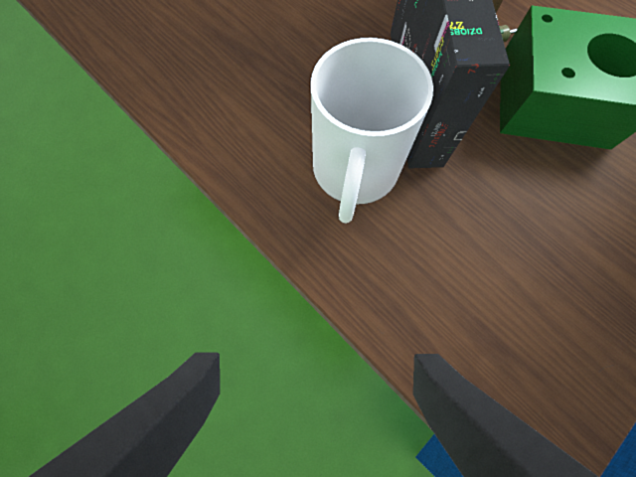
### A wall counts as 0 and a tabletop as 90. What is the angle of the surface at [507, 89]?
roughly 0°

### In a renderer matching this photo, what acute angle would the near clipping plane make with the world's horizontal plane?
roughly 19°

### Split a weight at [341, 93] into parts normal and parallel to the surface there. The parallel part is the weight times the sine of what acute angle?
roughly 90°

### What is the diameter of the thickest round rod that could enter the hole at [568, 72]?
roughly 1.1 cm

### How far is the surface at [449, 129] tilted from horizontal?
roughly 90°

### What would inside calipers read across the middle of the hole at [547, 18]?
roughly 0.9 cm

